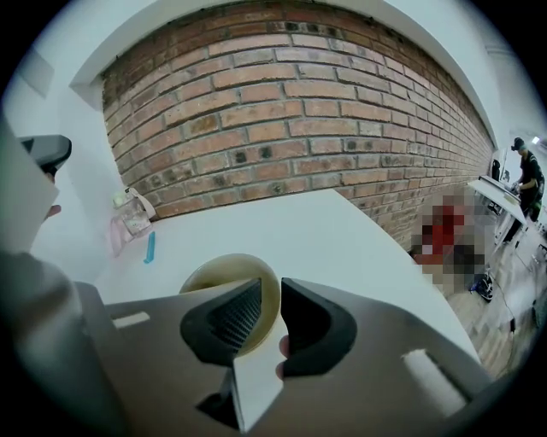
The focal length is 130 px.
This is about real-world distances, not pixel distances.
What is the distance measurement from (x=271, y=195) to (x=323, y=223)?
0.684 ft

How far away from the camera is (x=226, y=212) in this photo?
0.397 m

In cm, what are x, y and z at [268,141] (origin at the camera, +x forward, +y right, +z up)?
(34.5, -1.1, 21.7)

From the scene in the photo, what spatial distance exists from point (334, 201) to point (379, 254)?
0.204 metres

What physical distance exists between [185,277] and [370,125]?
67.1 cm

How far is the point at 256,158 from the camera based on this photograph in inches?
14.43

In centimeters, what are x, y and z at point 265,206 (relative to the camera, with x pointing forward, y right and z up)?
(38.9, -2.2, 2.6)

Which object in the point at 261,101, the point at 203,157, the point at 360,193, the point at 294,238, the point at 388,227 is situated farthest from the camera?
the point at 388,227

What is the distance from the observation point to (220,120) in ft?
0.985

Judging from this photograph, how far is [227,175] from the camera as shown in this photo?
38.4 cm

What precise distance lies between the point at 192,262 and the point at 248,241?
0.126 m

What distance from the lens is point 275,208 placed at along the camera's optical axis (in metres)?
0.372

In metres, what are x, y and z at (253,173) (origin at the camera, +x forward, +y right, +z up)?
(0.389, -0.060, 0.131)

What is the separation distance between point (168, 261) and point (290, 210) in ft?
1.082

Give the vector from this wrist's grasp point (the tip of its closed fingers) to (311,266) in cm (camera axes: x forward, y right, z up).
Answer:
(9.3, 7.1, -3.2)

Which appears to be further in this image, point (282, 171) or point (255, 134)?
point (282, 171)

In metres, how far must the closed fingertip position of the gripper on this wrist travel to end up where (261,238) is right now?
0.168

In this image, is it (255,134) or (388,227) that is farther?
(388,227)

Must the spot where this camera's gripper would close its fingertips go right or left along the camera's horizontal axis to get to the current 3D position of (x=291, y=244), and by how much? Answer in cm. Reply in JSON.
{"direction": "right", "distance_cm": 4.5}

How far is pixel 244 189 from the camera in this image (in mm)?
413

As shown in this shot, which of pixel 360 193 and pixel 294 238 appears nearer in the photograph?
pixel 294 238

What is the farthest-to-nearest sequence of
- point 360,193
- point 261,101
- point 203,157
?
point 360,193
point 203,157
point 261,101

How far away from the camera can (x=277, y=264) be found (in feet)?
0.700

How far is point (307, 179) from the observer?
16.32 inches

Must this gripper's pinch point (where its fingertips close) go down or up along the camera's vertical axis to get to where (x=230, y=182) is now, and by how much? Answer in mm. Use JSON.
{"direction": "up", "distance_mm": 160}

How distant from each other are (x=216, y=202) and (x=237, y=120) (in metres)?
0.269

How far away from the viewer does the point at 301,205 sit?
0.370 metres
